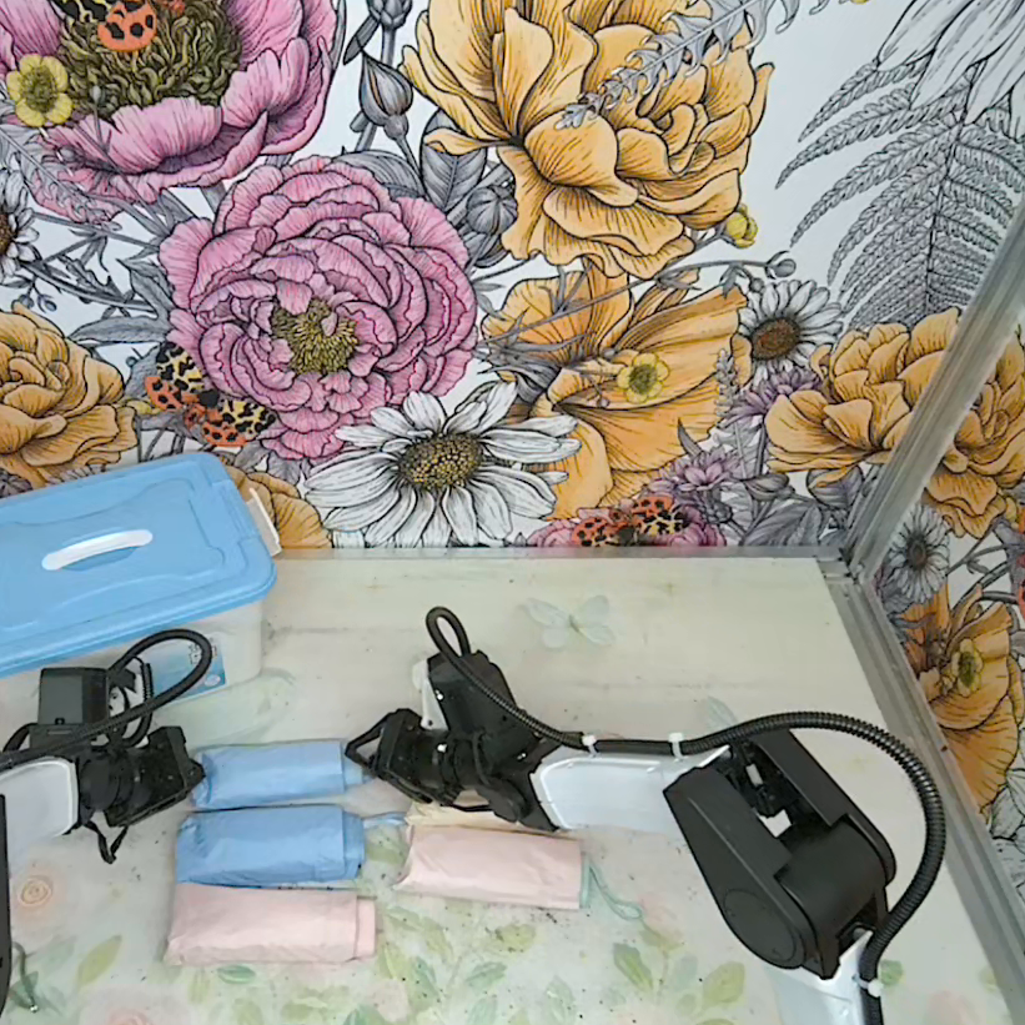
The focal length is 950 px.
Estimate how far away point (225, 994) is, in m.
0.878
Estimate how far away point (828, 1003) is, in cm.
57.8
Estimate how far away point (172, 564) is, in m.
0.985
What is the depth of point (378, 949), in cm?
89.6
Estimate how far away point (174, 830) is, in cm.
96.0
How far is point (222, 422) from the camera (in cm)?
113.6
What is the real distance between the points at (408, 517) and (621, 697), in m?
0.359
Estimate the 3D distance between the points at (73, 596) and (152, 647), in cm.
11.4
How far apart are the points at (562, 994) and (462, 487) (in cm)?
62.5
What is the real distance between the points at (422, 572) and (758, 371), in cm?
46.4
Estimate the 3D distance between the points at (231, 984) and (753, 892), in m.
0.516
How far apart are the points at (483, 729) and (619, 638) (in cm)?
40.7
